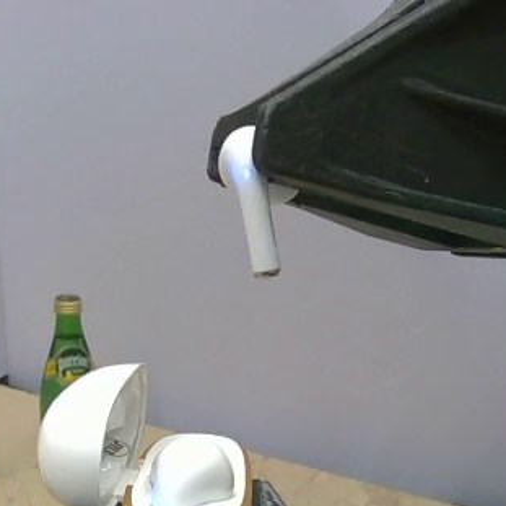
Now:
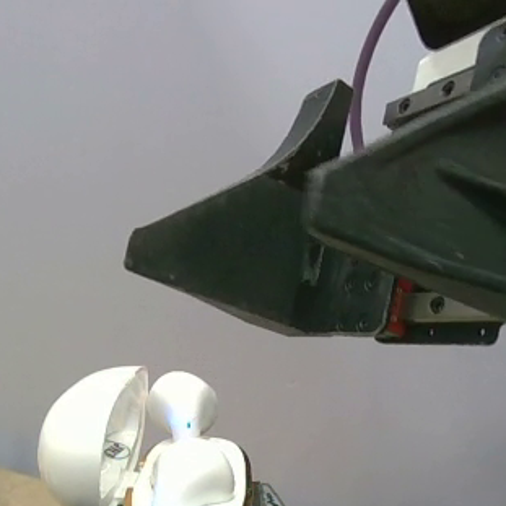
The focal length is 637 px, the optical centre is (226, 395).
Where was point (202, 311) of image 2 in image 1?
[321, 256]
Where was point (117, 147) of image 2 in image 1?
[233, 93]
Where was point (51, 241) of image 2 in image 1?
[170, 195]
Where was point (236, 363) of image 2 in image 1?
[357, 308]
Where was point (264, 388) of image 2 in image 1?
[386, 333]
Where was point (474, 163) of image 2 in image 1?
moved
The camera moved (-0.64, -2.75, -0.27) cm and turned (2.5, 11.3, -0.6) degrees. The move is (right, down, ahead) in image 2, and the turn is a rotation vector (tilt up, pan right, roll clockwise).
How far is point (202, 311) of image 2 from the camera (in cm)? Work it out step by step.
Same point in image 1: (321, 256)
Lens distortion: small
Without the rotation = (321, 256) rotated by (-2.5, -11.3, 0.6) degrees = (196, 286)
Parallax in y = 286 - 311 = -25 px
Pixels from centre = 286 - 395 = -109 px
Depth = (focal length * move down - pixels from centre * move ahead) / parallax = (637 * (-2.75) - (-109) * (-0.27)) / (-25) = (-1751.75 - 29.43) / (-25) = -1781.18 / (-25) = 71.2 cm
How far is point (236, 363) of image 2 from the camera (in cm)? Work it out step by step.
Same point in image 1: (357, 308)
Lens distortion: small
Without the rotation = (357, 308) rotated by (-2.5, -11.3, 0.6) degrees = (230, 338)
Parallax in y = 338 - 363 = -25 px
Pixels from centre = 338 - 395 = -57 px
Depth = (focal length * move down - pixels from centre * move ahead) / parallax = (637 * (-2.75) - (-57) * (-0.27)) / (-25) = (-1751.75 - 15.39) / (-25) = -1767.14 / (-25) = 70.7 cm
